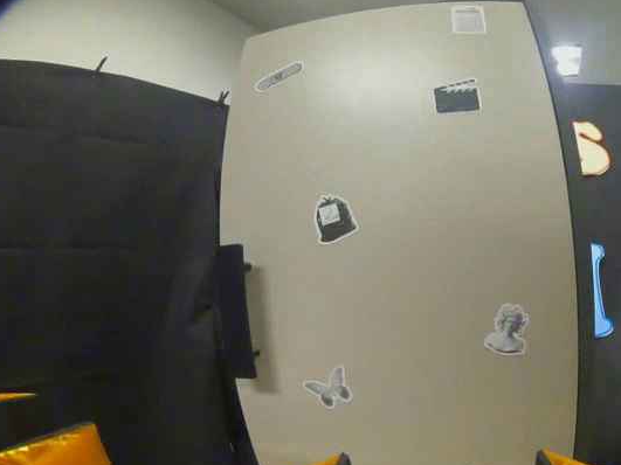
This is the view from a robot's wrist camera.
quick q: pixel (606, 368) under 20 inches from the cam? No
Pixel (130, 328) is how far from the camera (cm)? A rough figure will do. 75 centimeters
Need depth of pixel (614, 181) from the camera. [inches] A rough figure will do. 34 inches
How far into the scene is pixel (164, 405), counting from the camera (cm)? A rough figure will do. 72 centimeters
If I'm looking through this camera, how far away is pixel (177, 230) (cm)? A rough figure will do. 89 centimeters
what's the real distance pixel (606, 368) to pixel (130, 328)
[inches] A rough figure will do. 47 inches
